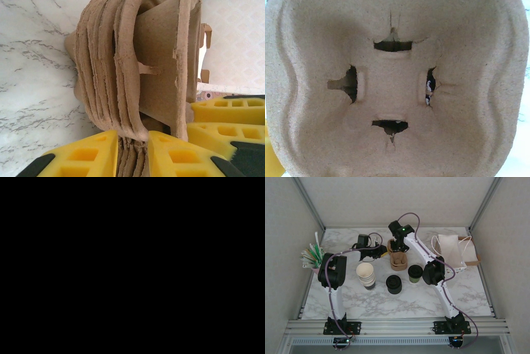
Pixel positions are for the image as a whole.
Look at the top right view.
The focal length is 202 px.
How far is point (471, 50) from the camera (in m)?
0.094
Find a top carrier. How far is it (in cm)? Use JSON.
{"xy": [392, 96], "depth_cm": 13.6}
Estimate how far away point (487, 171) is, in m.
0.086
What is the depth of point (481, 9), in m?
0.084
